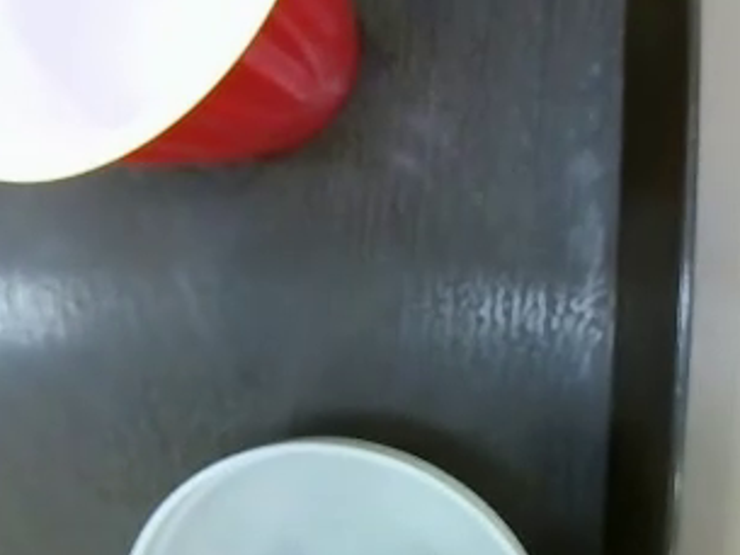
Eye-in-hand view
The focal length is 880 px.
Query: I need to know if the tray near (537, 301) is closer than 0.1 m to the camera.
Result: No
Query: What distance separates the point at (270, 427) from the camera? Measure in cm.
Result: Approximately 24 cm.
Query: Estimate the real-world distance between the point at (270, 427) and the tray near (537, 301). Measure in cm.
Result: Around 8 cm.
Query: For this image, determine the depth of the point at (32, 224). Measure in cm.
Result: Its depth is about 25 cm.
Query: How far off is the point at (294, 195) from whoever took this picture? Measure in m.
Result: I'd estimate 0.24 m.
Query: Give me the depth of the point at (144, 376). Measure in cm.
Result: It's 25 cm away.
